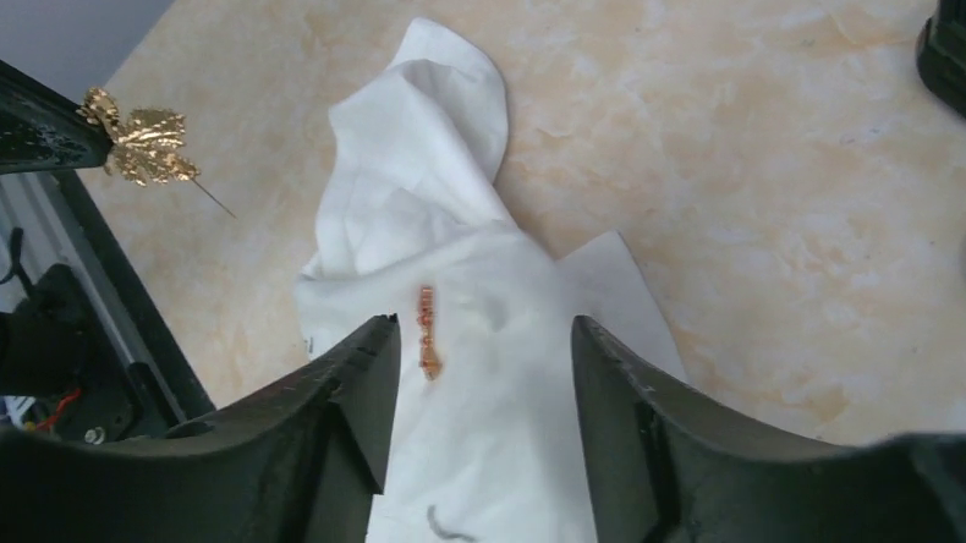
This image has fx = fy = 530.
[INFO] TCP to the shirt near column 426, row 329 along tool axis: 6.2 centimeters
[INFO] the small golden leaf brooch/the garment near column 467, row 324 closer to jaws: The garment
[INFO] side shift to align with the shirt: Left by 3.1 centimeters
